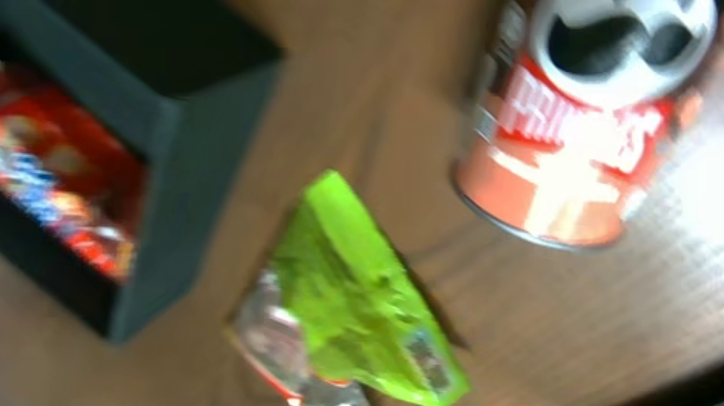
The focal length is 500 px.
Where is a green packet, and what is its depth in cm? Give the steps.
Pixel: (378, 345)
Edges: (293, 213), (411, 402)
Span in pixels = √((411 − 293)² + (402 − 213)²) = 223 px
True span ≈ 12.2 cm
Distance from the camera = focal length × true span / span in pixels = 500 × 12.2 / 223 = 27.4 cm
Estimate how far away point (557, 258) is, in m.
0.23
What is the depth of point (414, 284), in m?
0.28
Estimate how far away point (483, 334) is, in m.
0.28
